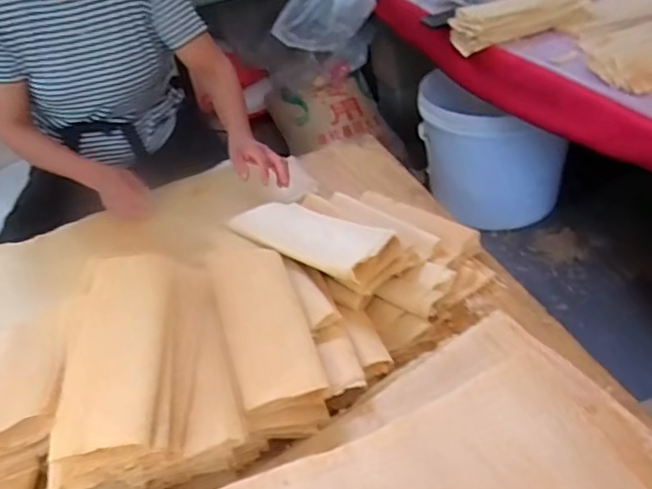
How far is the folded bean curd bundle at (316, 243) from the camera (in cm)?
86.6
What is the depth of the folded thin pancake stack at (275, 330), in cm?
74.9
